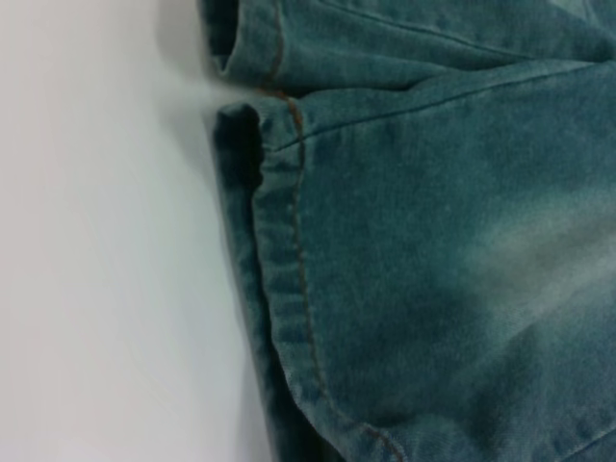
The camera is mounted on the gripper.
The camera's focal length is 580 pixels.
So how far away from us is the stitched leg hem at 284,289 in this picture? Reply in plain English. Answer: Around 0.218 meters.
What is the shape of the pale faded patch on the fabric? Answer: It is a long, soft-edged streak.
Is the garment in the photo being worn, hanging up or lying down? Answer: Lying down
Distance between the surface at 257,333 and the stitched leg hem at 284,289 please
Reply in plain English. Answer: roughly 0.019 meters
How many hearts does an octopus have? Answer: Three hearts
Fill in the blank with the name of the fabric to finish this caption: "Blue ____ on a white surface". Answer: Denim
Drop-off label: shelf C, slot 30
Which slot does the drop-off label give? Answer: Slot 30
